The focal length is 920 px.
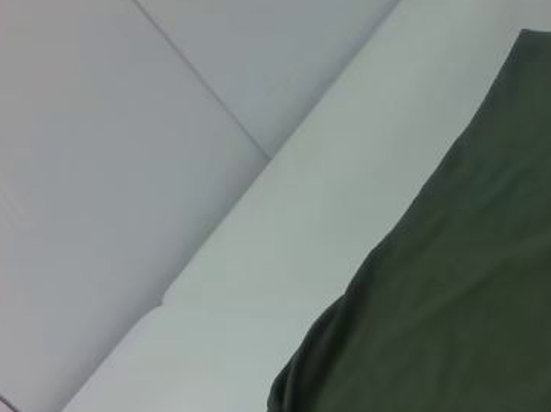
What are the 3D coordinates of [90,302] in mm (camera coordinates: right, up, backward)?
(-184, -97, -937)

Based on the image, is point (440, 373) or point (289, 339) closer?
point (440, 373)

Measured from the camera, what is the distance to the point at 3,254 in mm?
894

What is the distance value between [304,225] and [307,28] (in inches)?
14.83

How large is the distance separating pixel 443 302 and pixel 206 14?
0.590 m

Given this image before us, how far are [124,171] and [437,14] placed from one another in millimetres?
389

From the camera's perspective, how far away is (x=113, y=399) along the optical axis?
2.695 ft

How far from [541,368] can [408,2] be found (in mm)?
802

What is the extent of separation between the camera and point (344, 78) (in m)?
1.106

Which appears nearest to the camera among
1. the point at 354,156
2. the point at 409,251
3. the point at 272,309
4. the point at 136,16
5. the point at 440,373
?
the point at 440,373

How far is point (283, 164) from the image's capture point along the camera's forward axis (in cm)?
101.4

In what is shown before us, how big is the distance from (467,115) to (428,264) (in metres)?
0.204

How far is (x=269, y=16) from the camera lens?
109.3 centimetres

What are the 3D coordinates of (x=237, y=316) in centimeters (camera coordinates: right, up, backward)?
(-3.2, -9.3, -77.2)

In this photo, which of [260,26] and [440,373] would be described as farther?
[260,26]

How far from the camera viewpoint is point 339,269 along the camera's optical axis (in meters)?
0.702

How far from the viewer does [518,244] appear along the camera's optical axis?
1.790ft

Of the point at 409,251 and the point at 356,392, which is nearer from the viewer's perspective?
the point at 356,392

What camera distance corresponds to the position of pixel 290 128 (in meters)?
1.097

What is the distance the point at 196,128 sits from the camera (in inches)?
40.36

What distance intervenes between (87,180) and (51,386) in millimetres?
206

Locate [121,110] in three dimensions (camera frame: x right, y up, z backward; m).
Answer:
(-0.159, 0.099, -0.977)

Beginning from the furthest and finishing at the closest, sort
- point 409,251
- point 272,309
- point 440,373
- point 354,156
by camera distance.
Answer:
point 354,156, point 272,309, point 409,251, point 440,373
